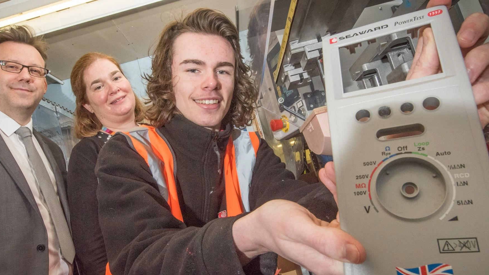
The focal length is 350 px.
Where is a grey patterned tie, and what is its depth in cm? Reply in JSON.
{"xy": [48, 196], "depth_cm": 83.6}
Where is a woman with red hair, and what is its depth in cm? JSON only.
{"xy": [94, 132], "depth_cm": 105.7}
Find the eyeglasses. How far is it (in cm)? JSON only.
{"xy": [19, 67], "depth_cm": 95.7}
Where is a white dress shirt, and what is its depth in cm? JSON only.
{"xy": [20, 154], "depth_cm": 86.9}
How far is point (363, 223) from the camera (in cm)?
35.2
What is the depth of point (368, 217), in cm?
35.4
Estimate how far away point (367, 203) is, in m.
0.36
